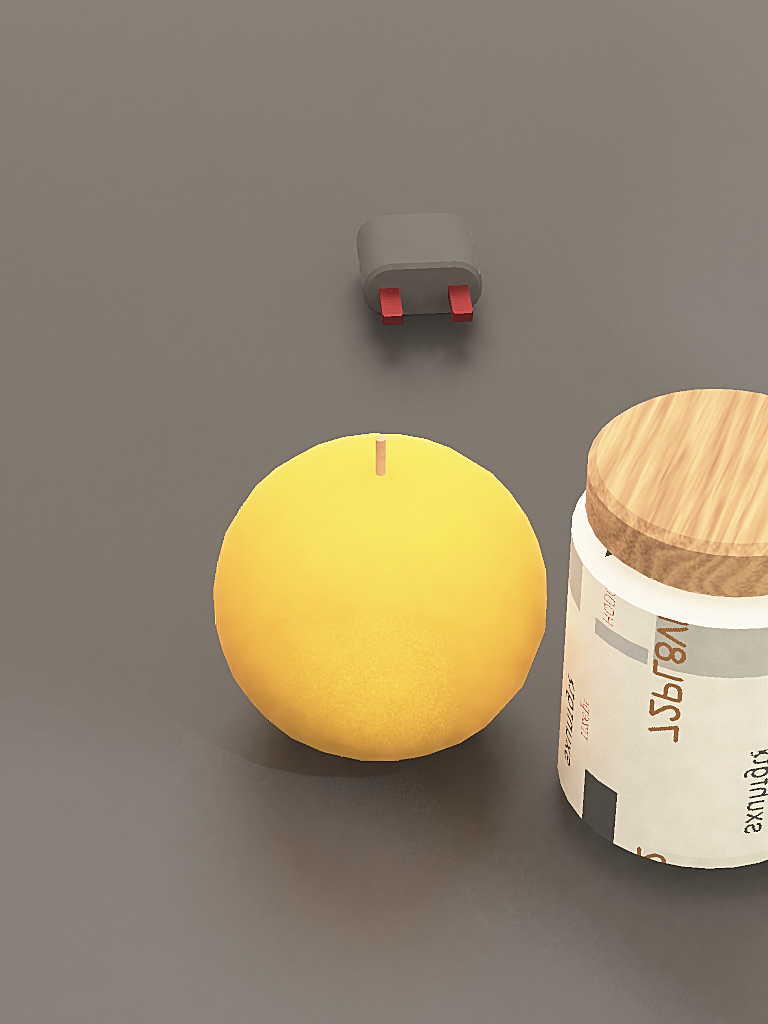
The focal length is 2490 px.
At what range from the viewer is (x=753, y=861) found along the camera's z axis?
0.594m

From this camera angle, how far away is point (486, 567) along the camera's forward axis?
592 millimetres

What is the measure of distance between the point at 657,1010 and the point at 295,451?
23.5 centimetres

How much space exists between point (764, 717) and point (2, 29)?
516 millimetres

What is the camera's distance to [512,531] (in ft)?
1.980

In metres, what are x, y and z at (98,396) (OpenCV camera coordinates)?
(-0.087, -0.035, 0.762)

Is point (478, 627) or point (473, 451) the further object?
point (473, 451)

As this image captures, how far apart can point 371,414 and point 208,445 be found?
5.1 cm

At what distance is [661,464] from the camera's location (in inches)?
22.20

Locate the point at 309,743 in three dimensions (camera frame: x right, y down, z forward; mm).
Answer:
(-18, 57, 612)

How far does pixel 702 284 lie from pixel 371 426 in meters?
0.135

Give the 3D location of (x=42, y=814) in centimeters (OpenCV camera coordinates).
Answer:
(-8.4, 7.5, 61.6)

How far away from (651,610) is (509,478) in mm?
180

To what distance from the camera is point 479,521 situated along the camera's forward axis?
0.596 m

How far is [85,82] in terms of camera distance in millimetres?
927

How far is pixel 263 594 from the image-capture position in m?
0.593

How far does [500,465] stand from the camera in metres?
0.734

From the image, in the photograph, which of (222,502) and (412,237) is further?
(412,237)

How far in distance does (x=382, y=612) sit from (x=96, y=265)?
11.00 inches

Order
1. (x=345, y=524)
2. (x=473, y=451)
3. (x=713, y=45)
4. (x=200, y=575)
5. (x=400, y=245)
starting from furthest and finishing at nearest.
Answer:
(x=713, y=45) → (x=400, y=245) → (x=473, y=451) → (x=200, y=575) → (x=345, y=524)

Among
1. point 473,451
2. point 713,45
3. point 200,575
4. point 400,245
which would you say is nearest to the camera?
point 200,575

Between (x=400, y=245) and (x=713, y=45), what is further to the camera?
(x=713, y=45)

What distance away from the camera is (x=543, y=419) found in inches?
29.64
